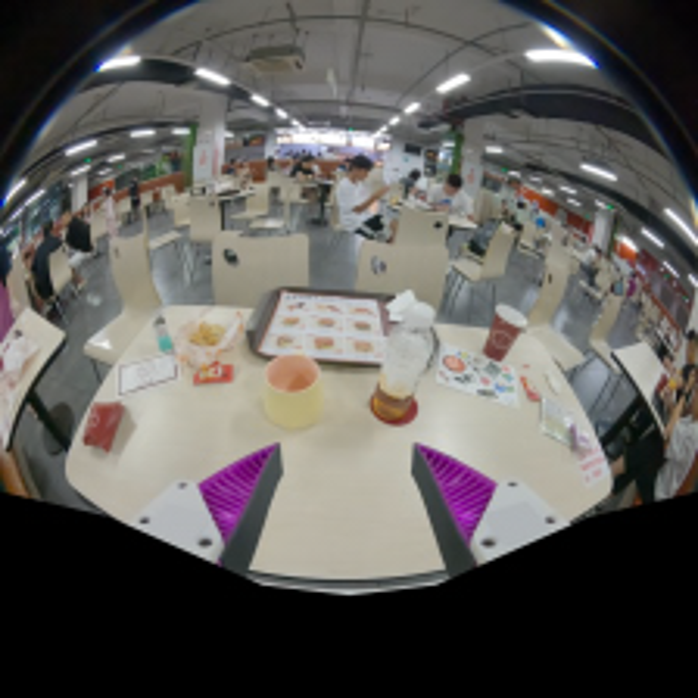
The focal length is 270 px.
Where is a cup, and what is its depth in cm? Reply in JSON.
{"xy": [294, 397], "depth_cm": 37.8}
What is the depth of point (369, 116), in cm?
550.6
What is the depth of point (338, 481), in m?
0.36
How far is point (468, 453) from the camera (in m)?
0.42
